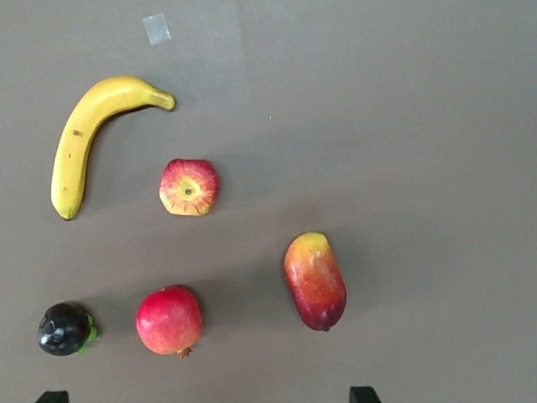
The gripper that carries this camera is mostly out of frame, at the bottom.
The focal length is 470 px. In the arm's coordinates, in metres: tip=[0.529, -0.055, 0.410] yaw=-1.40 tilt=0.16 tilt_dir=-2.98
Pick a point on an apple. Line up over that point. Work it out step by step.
Apple: pixel (188, 181)
Spot straight below the gripper: (234, 188)
Offset right in the picture: about -0.047 m
Offset up in the picture: about 0.019 m
Picture right, in the arm's axes = (cos(yaw), sin(yaw)) = (cos(-1.40), sin(-1.40)) = (0.170, -0.985)
Picture up, in the arm's axes = (-sin(yaw), cos(yaw)) = (0.985, 0.170)
Move = offset right * picture right + offset up * picture up = -0.047 * (0.170, -0.985) + 0.019 * (0.985, 0.170) = (0.011, 0.050) m
Goal = tip + move = (0.529, -0.055) + (0.011, 0.050) = (0.540, -0.005) m
Distance to move = sqrt(0.011^2 + 0.050^2) = 0.051 m
Already lined up (within 0.02 m)? 0.051 >= 0.02, so no
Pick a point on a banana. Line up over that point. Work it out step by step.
Banana: pixel (112, 95)
Spot straight below the gripper: (234, 188)
Offset right in the picture: about -0.129 m
Offset up in the picture: about 0.111 m
Picture right, in the arm's axes = (cos(yaw), sin(yaw)) = (cos(-1.40), sin(-1.40)) = (0.170, -0.985)
Picture up, in the arm's axes = (-sin(yaw), cos(yaw)) = (0.985, 0.170)
Move = offset right * picture right + offset up * picture up = -0.129 * (0.170, -0.985) + 0.111 * (0.985, 0.170) = (0.087, 0.146) m
Goal = tip + move = (0.529, -0.055) + (0.087, 0.146) = (0.616, 0.091) m
Distance to move = sqrt(0.087^2 + 0.146^2) = 0.170 m
Already lined up (within 0.02 m)? 0.170 >= 0.02, so no
